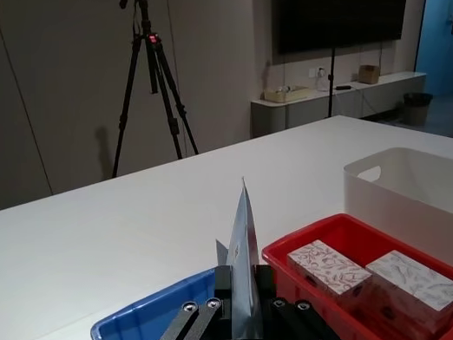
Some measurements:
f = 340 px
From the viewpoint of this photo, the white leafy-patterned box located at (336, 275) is 16.2 inches away.
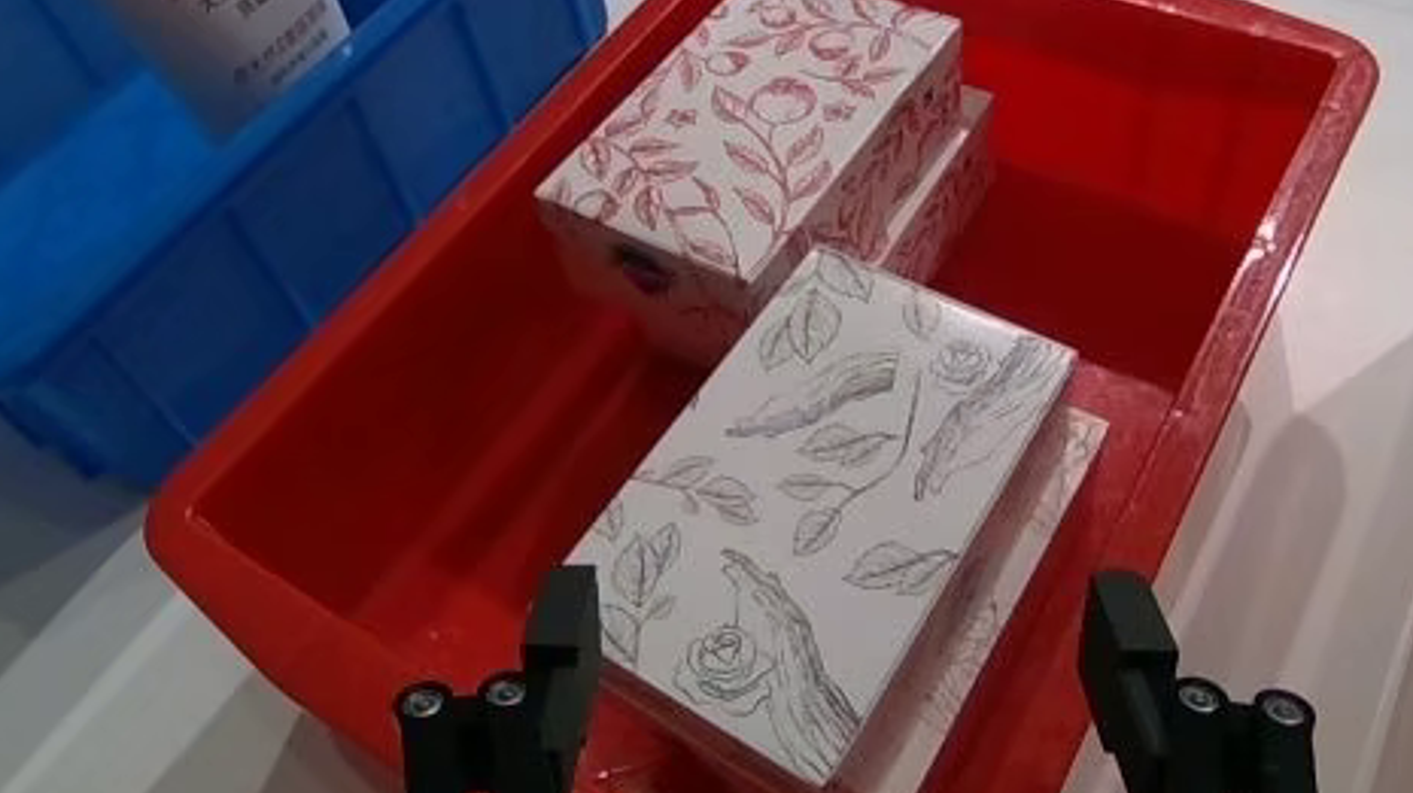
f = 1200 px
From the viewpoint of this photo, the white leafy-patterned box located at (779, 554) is 9.3 inches away.
